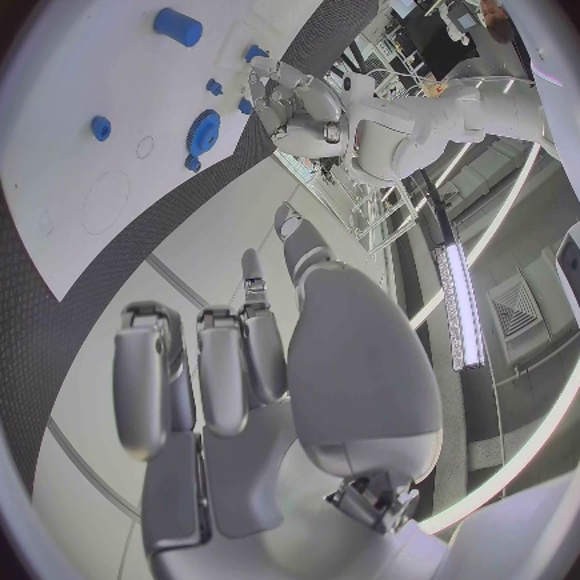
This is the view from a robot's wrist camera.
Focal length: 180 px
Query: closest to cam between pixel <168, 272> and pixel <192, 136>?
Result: pixel <192, 136>
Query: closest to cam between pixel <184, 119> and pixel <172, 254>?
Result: pixel <184, 119>
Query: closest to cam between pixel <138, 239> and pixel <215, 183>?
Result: pixel <138, 239>
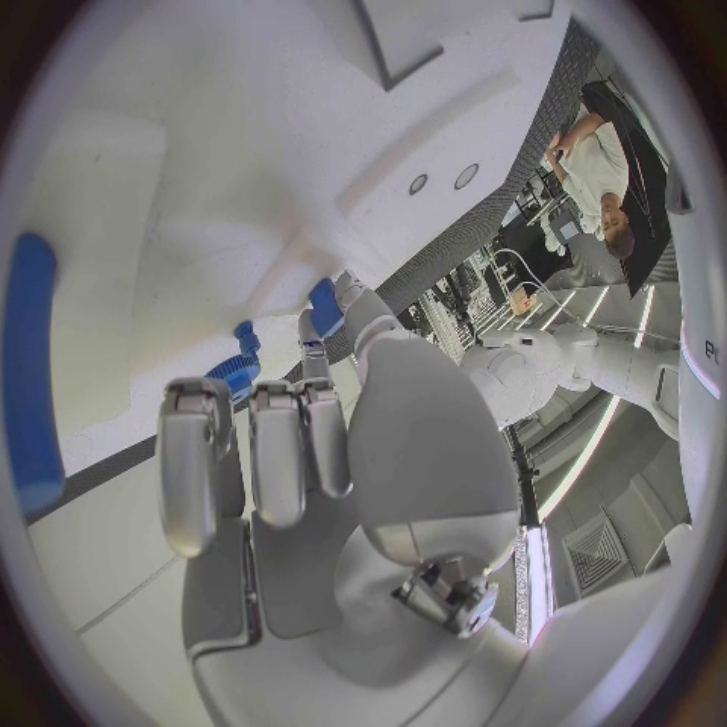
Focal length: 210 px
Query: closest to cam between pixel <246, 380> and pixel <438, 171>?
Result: pixel <438, 171>
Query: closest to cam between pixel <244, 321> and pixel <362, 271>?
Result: pixel <244, 321>
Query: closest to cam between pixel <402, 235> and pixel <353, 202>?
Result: pixel <353, 202>
